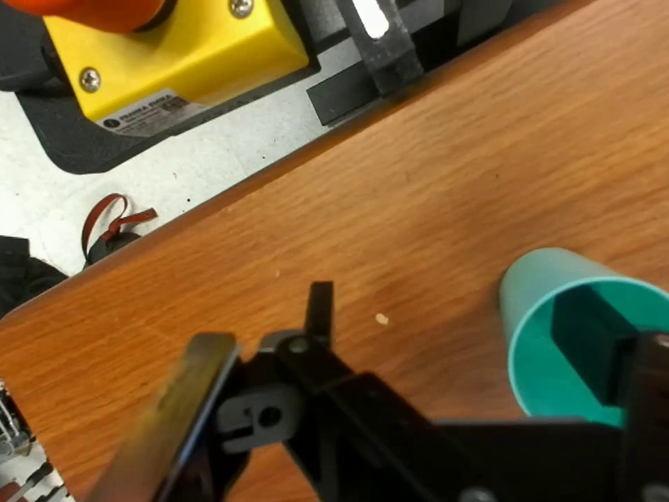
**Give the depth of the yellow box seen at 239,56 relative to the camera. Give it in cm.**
16.2 cm, roughly.

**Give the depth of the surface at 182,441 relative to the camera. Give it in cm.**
8.8 cm, roughly.

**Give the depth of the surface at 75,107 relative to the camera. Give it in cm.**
23.4 cm, roughly.

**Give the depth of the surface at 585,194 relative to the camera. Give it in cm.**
18.6 cm, roughly.

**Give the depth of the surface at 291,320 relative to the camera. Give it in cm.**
22.1 cm, roughly.

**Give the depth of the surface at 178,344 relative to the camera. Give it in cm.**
23.5 cm, roughly.

